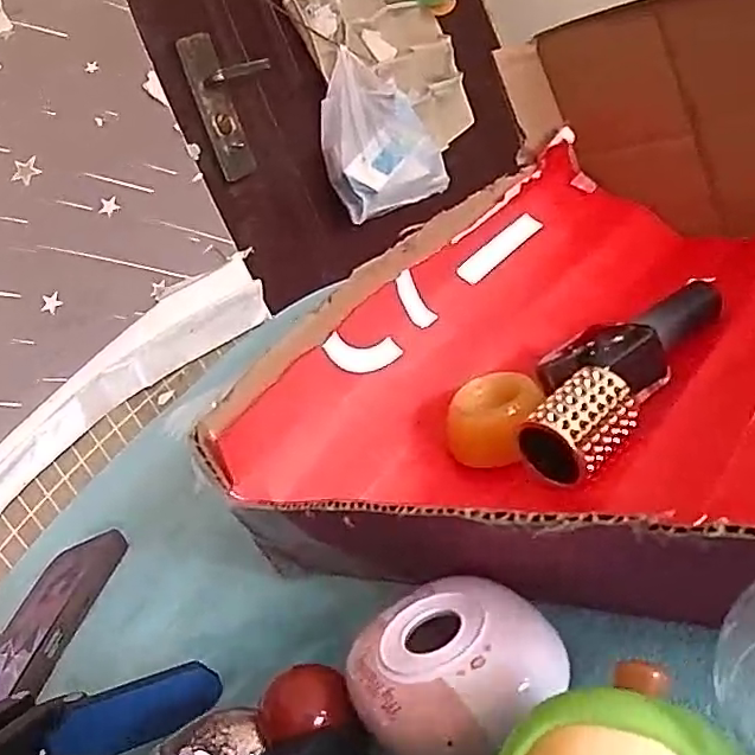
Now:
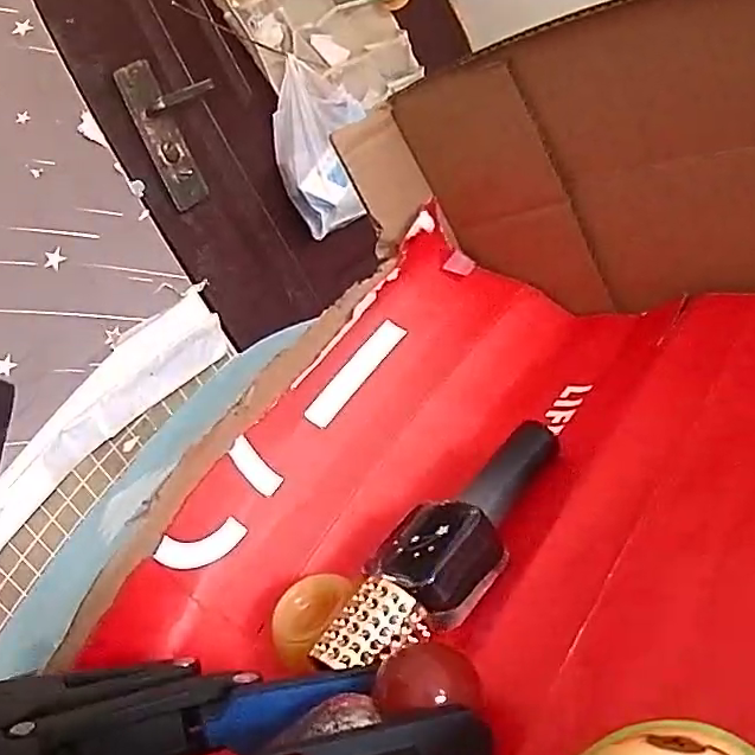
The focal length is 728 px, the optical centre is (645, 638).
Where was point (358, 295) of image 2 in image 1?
[506, 184]
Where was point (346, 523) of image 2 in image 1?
[500, 353]
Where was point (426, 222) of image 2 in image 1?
[567, 135]
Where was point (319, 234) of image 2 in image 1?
[358, 219]
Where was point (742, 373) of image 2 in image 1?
out of view
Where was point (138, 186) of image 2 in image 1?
[194, 149]
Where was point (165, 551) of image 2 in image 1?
[333, 347]
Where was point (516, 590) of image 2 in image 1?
[682, 395]
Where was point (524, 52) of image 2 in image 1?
[672, 7]
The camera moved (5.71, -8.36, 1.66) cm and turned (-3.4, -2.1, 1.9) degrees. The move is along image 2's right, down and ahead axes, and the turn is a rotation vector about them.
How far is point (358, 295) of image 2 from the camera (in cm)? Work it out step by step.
Same point in image 1: (506, 184)
Lens distortion: too large to triangulate
Estimated depth ≈ 25.9 cm
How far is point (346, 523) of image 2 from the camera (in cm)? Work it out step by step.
Same point in image 1: (500, 353)
Lens distortion: too large to triangulate
Estimated depth ≈ 24.4 cm
